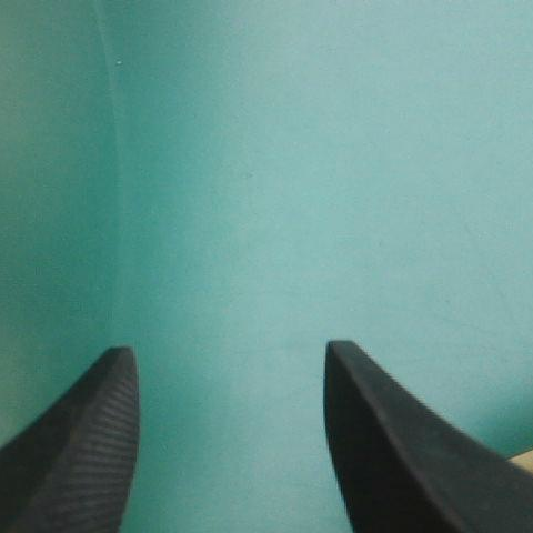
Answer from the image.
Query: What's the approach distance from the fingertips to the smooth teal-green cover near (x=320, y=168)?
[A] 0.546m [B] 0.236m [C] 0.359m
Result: [B] 0.236m
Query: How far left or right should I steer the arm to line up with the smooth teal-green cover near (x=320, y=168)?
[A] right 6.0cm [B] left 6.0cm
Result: [A] right 6.0cm
